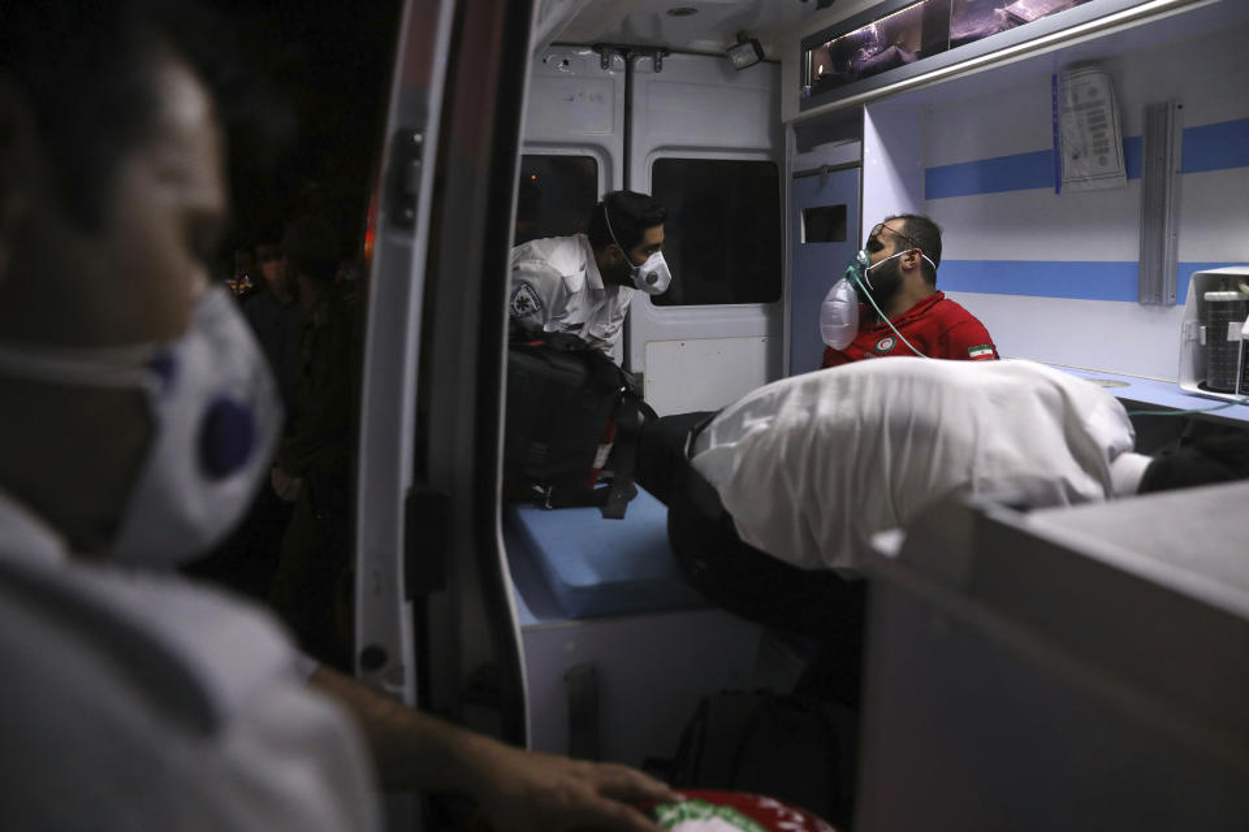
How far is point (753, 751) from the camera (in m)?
1.660
